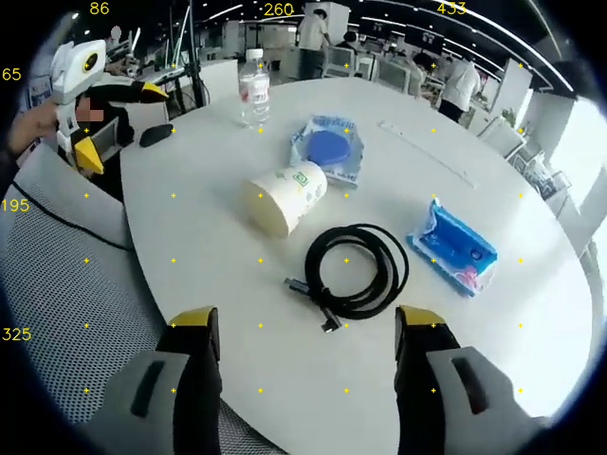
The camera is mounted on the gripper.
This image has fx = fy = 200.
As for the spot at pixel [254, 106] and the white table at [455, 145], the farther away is the white table at [455, 145].
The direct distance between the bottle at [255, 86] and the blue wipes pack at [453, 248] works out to 426 millimetres.
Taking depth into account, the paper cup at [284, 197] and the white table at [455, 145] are 616 millimetres apart.
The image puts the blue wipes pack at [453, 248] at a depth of 218 millimetres.
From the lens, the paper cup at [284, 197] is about 193 millimetres away.
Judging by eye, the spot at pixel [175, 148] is 342 millimetres from the camera.
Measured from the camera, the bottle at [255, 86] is 308 millimetres away.
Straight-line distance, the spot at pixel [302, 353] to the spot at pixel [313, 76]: 3899 millimetres.
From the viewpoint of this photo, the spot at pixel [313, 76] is 2901 millimetres away.
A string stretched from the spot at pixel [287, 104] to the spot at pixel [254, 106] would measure 187 millimetres.
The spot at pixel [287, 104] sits 492 millimetres from the camera.
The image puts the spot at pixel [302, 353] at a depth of 155 millimetres.
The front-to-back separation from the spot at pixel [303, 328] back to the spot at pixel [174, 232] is 51 millimetres.
